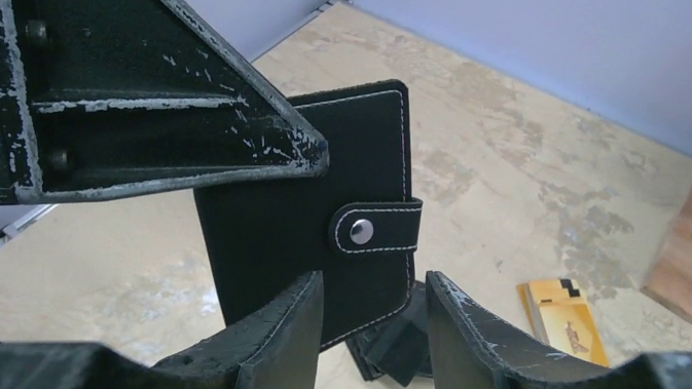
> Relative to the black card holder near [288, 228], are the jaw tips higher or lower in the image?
lower
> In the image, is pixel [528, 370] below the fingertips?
yes
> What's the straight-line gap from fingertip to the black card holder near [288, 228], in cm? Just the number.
3.7
